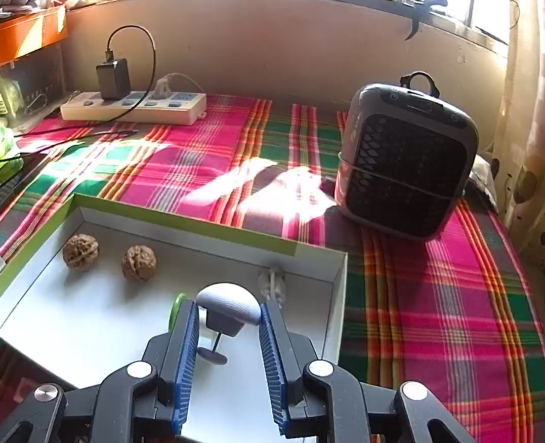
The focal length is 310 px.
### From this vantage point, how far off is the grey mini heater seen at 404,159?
Its depth is about 9.3 inches.

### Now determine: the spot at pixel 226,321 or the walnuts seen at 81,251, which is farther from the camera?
It would be the walnuts seen at 81,251.

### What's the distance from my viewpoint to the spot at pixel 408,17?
Around 16.3 inches.

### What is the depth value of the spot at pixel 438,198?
Around 9.5 inches.

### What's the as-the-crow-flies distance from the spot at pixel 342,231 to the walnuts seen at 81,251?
Looks like 9.0 inches.

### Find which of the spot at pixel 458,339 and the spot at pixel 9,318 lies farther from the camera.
The more distant is the spot at pixel 458,339.

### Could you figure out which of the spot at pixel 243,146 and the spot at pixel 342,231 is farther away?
Looks like the spot at pixel 243,146.

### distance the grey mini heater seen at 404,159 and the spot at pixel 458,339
Somewhere around 6.1 inches.

